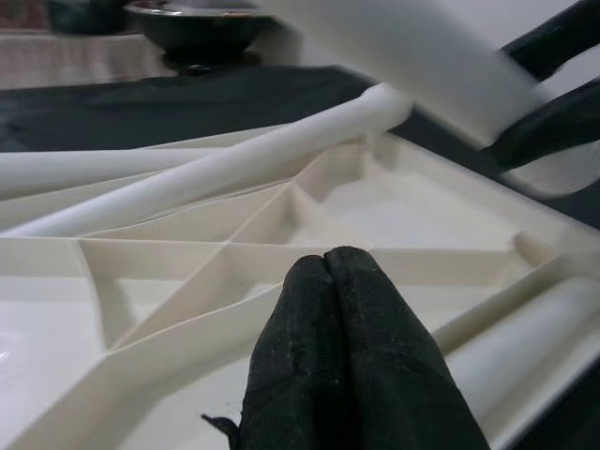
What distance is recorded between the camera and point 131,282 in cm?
24.6

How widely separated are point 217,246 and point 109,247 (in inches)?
2.77

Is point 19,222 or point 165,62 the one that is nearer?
point 19,222

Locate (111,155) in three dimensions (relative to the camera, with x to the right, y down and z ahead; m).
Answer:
(-0.156, -0.057, 0.304)

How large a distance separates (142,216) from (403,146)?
0.844 ft

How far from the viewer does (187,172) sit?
290mm

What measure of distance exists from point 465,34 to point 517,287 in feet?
0.530

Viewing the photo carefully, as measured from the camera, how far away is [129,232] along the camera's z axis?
0.256 meters

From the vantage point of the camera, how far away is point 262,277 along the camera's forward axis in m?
0.249

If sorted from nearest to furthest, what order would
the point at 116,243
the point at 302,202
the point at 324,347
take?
1. the point at 324,347
2. the point at 116,243
3. the point at 302,202

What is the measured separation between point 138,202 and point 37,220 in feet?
0.213

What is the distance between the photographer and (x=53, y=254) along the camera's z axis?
0.244 metres

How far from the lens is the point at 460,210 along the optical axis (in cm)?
32.9

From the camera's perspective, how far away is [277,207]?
12.25 inches

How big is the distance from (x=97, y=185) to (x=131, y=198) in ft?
0.147

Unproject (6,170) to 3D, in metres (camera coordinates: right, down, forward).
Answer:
(-0.213, -0.040, 0.270)

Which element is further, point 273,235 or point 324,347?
point 273,235

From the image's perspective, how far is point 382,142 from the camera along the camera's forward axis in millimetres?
396

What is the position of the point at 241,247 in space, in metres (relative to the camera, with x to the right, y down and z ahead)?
(-0.040, 0.013, 0.239)

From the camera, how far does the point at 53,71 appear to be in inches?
41.30

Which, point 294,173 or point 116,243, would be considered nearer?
point 116,243

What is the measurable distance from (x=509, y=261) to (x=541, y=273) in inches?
1.32

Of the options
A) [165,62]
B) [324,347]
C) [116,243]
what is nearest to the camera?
[324,347]
